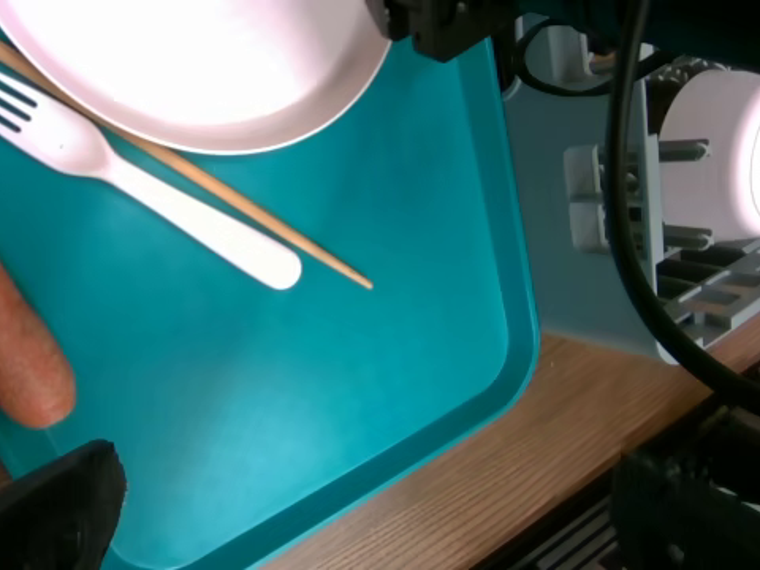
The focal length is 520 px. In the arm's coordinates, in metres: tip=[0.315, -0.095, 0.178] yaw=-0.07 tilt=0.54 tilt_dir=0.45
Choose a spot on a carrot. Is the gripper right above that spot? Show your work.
Carrot: at (21, 363)
Going straight down, the gripper lands at: (195, 289)
Offset right in the image ≈ -0.073 m
Offset up in the image ≈ -0.020 m
Image right, in the arm's axes = (cos(yaw), sin(yaw)) = (cos(-0.07), sin(-0.07)) = (0.998, -0.070)
Image up, in the arm's axes = (-sin(yaw), cos(yaw)) = (0.070, 0.998)
Move = offset right · image right + offset up · image up = -0.073 · (0.998, -0.070) + (-0.020) · (0.070, 0.998) = (-0.074, -0.015) m
Goal = tip + move = (0.315, -0.095) + (-0.074, -0.015) = (0.241, -0.110) m
Distance to move = √((-0.074)² + (-0.015)²) = 0.076 m
Lined up (within 0.02 m)? 0.076 ≥ 0.02, so no
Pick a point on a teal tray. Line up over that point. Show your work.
Teal tray: at (274, 398)
Going straight down, the gripper lands at: (195, 289)
Offset right in the image ≈ 0.040 m
Offset up in the image ≈ -0.065 m
Image right, in the arm's axes = (cos(yaw), sin(yaw)) = (cos(-0.07), sin(-0.07)) = (0.998, -0.070)
Image up, in the arm's axes = (-sin(yaw), cos(yaw)) = (0.070, 0.998)
Move = offset right · image right + offset up · image up = 0.040 · (0.998, -0.070) + (-0.065) · (0.070, 0.998) = (0.035, -0.068) m
Goal = tip + move = (0.315, -0.095) + (0.035, -0.068) = (0.350, -0.163) m
Distance to move = √(0.035² + (-0.068)²) = 0.076 m
Lined up to begin with (within 0.02 m)? 0.076 ≥ 0.02, so no
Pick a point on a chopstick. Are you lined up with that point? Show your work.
Chopstick: at (225, 192)
Going straight down, the gripper lands at: (195, 289)
Offset right in the image ≈ 0.016 m
Offset up in the image ≈ 0.047 m
Image right, in the arm's axes = (cos(yaw), sin(yaw)) = (cos(-0.07), sin(-0.07)) = (0.998, -0.070)
Image up, in the arm's axes = (-sin(yaw), cos(yaw)) = (0.070, 0.998)
Move = offset right · image right + offset up · image up = 0.016 · (0.998, -0.070) + 0.047 · (0.070, 0.998) = (0.019, 0.046) m
Goal = tip + move = (0.315, -0.095) + (0.019, 0.046) = (0.334, -0.049) m
Distance to move = √(0.019² + 0.046²) = 0.050 m
Lined up (within 0.02 m)? 0.050 ≥ 0.02, so no
